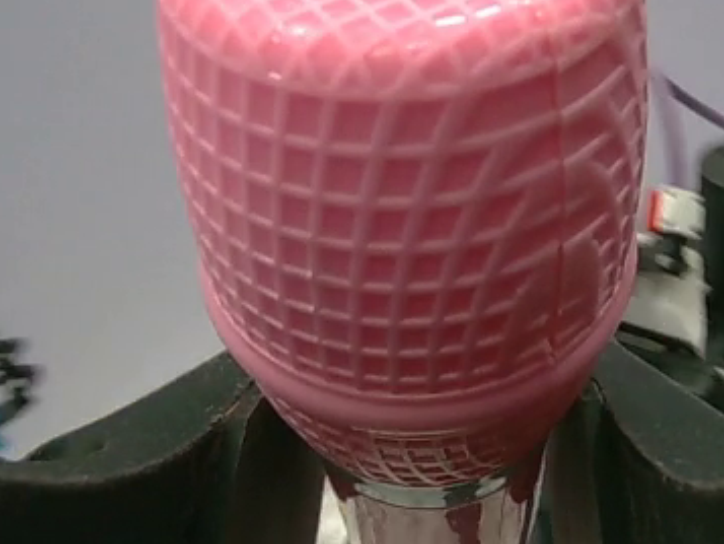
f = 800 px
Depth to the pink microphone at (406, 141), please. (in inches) 2.1
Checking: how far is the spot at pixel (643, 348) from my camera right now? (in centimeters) 32.6
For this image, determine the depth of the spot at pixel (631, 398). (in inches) 3.5
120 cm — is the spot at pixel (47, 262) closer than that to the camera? yes
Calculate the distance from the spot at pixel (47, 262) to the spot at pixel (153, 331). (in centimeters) 14.2
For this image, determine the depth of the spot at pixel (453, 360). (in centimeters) 6.9
